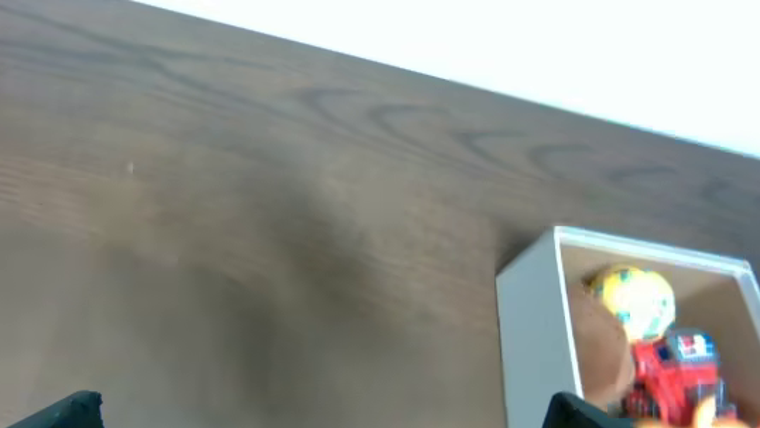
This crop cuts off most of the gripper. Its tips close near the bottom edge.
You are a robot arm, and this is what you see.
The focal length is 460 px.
I need to center on the yellow ball. Shift left or right? Answer: I'm going with right.
Tell me whether the jaws would still fall short of the yellow ball once pushed 64 cm along their axis. Answer: no
